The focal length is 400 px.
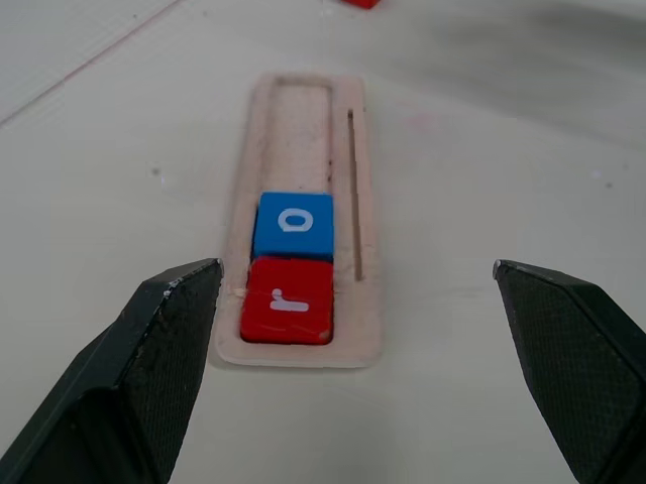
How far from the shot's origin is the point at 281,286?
14.1cm

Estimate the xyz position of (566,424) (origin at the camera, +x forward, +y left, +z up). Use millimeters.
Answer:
(73, -45, -33)

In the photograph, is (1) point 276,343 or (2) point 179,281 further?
(1) point 276,343

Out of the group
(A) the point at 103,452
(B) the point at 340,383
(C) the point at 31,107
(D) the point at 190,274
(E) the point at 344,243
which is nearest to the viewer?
(A) the point at 103,452

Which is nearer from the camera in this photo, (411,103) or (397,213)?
(397,213)

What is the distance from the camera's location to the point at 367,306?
0.141 meters

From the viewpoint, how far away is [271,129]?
0.622ft

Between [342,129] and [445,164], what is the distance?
0.168 feet

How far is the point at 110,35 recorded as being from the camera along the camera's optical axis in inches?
8.92

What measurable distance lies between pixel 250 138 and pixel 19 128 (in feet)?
0.350

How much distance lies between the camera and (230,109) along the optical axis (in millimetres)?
199

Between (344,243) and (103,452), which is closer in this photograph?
(103,452)

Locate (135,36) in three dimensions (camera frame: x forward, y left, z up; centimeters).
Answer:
(22.7, 10.6, 12.0)

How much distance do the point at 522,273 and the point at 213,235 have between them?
0.368 ft

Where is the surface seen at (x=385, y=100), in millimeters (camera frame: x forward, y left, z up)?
(207, -33, 75)

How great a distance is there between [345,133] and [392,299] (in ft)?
0.284

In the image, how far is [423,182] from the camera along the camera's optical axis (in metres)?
0.179

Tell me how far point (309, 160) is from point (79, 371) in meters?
0.137

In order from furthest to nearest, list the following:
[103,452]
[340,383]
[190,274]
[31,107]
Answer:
[31,107]
[340,383]
[190,274]
[103,452]

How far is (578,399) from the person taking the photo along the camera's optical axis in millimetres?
70

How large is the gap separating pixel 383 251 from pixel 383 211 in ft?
0.067

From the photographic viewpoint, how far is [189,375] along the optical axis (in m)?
0.078

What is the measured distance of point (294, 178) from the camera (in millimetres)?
173
